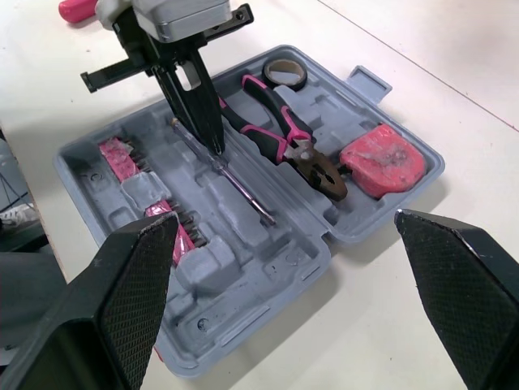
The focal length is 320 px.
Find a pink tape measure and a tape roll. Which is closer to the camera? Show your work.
Pink tape measure: at (382, 158), depth ≈ 24.7 cm
Tape roll: at (286, 75), depth ≈ 31.6 cm
Comparison: 24.7 < 31.6
Closer: pink tape measure
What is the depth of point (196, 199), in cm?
24.0
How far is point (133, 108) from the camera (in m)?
0.304
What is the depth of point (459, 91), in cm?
32.3
